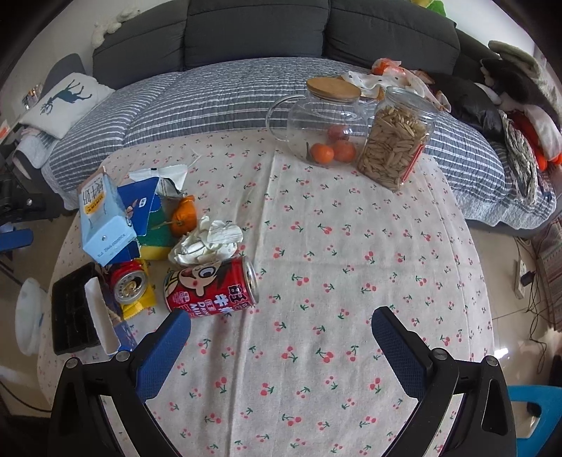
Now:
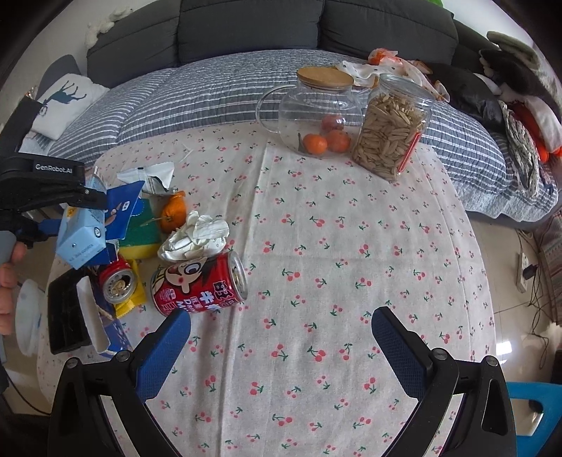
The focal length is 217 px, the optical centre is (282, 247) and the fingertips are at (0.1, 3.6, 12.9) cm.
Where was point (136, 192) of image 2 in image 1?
[151, 189]
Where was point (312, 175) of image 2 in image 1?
[319, 184]
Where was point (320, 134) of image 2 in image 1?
[327, 144]
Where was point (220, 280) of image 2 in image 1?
[235, 283]
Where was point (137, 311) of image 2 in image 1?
[146, 314]
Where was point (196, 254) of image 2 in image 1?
[209, 258]
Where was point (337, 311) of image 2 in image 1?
[344, 315]
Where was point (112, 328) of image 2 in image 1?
[120, 329]
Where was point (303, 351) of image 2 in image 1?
[312, 353]
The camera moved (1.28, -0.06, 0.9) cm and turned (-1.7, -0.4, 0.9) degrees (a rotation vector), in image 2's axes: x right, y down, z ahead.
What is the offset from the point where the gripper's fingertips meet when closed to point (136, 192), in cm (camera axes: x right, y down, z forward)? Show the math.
In image 1: (151, 189)
Lens distortion: too large to triangulate
Depth by eye ~ 18.9 cm
Right of the camera ~ -15.7 cm
Down from the camera ~ -5.9 cm
From the fingertips = (right, down, depth) - fingertips = (-15.7, -5.9, 18.9) - (0.1, 3.6, 12.9) = (-15.8, -9.5, 6.0) cm
Between the fingers? no
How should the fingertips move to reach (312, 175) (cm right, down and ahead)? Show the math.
In image 1: (319, 184)
Lens distortion: small
Without the rotation = (319, 184) rotated by (1.7, 0.4, -0.9) degrees = (320, 176)
Parallax in x = 320 - 312 = 8 px, too small to triangulate
Depth by eye ~ 29.7 cm
Right of the camera ~ 4.3 cm
Down from the camera ~ -10.3 cm
From the fingertips = (right, down, depth) - fingertips = (4.3, -10.3, 29.7) - (0.1, 3.6, 12.9) = (4.2, -13.9, 16.8) cm
Between the fingers? no
